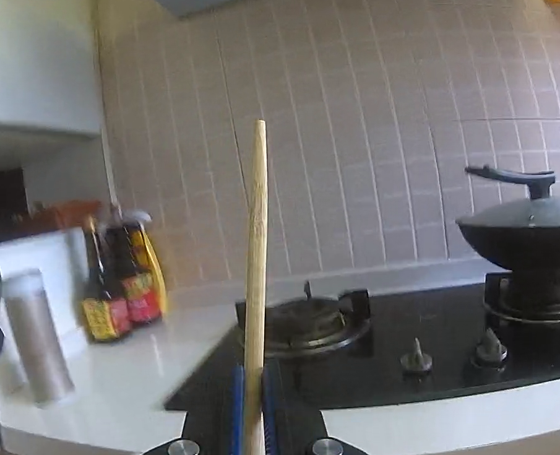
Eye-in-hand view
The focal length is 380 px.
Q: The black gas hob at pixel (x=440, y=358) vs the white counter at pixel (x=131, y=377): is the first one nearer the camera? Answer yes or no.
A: yes
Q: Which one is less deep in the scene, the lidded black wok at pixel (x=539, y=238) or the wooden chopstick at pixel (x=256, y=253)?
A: the wooden chopstick
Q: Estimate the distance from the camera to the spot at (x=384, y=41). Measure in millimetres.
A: roughly 806 millimetres
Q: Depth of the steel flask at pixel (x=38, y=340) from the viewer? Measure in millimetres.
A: roughly 447 millimetres
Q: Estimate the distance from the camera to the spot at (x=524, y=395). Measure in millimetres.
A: roughly 315 millimetres
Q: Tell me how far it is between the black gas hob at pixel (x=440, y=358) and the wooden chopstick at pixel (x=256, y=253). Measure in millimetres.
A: roughly 401 millimetres
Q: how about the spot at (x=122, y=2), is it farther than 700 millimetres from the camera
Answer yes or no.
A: yes
